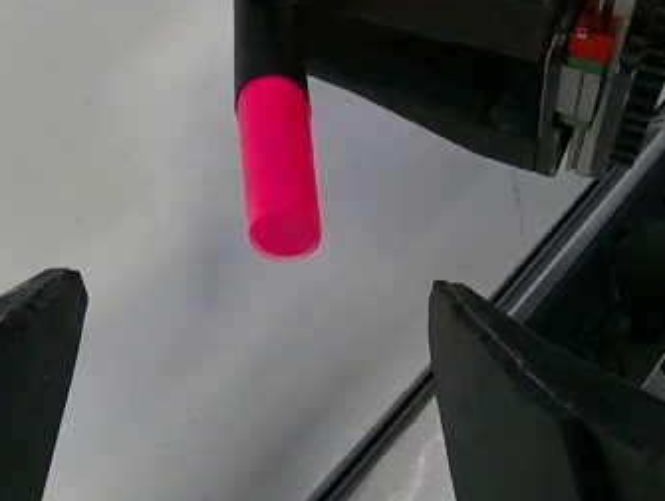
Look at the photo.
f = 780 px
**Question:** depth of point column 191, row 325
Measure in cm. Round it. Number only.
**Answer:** 34

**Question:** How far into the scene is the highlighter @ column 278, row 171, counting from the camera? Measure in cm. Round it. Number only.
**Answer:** 16

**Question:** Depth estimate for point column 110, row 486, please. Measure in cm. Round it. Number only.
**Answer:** 31

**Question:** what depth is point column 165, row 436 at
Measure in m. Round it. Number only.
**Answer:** 0.33

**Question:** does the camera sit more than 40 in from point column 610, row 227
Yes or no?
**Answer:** No.

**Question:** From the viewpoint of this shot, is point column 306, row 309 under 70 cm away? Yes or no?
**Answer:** Yes.

